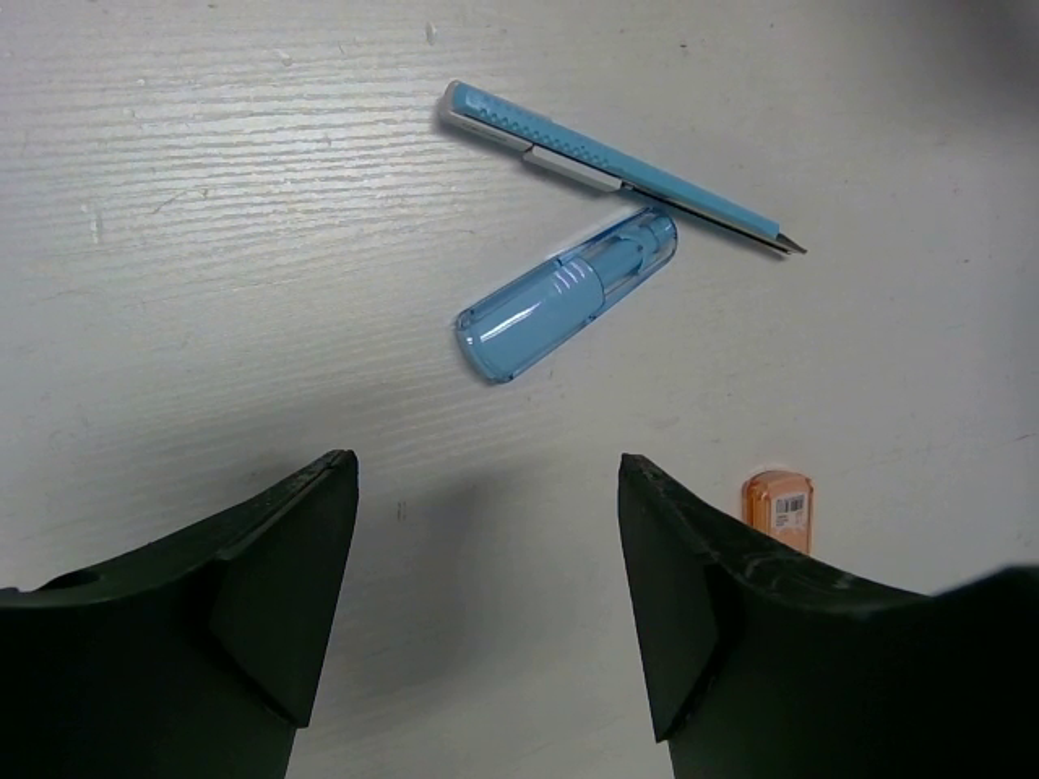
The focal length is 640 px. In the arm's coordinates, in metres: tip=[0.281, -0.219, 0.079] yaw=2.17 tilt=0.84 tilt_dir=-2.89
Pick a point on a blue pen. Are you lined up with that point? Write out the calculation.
Blue pen: at (554, 146)
Going straight down, the gripper lands at: (422, 425)
Error right in the image ≈ 0.040 m
Error up in the image ≈ 0.088 m
Image right, in the arm's axes = (cos(yaw), sin(yaw)) = (cos(2.17), sin(2.17)) = (-0.564, 0.826)
Image up, in the arm's axes = (-sin(yaw), cos(yaw)) = (-0.826, -0.564)
Move = error right · image right + error up · image up = 0.040 · (-0.564, 0.826) + 0.088 · (-0.826, -0.564) = (-0.095, -0.017) m
New position = tip + move = (0.281, -0.219) + (-0.095, -0.017) = (0.186, -0.236) m
Distance to move = √((-0.095)² + (-0.017)²) = 0.097 m
Lined up (within 0.02 m)? 0.097 ≥ 0.02, so no
